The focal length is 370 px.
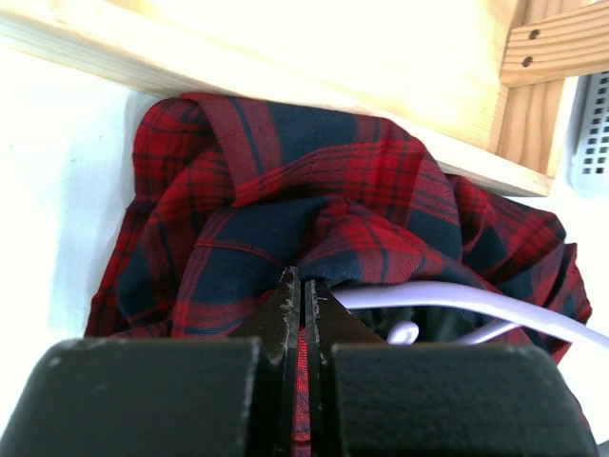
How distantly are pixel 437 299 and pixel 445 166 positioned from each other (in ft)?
0.442

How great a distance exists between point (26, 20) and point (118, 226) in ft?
0.327

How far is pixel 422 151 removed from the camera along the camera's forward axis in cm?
20.9

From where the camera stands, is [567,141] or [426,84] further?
[567,141]

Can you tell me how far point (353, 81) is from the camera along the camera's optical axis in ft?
0.837

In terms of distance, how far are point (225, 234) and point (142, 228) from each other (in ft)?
0.219

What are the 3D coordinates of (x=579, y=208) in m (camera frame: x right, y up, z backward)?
(0.323, 0.024, -0.429)

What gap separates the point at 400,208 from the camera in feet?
0.698

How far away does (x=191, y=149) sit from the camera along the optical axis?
208 millimetres

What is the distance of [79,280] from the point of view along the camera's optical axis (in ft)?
0.640

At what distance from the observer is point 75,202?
19.0 centimetres

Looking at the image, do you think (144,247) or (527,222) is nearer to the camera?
(144,247)

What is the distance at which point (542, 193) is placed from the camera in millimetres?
301

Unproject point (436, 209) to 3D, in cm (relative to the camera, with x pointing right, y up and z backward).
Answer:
(7.8, 1.1, -21.6)

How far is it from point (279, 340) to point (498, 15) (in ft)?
1.177

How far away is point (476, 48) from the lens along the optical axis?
0.308 meters

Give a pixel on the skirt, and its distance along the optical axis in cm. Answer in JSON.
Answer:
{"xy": [285, 189], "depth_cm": 19.1}

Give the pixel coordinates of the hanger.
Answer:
(457, 300)

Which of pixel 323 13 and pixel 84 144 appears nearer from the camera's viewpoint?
pixel 84 144
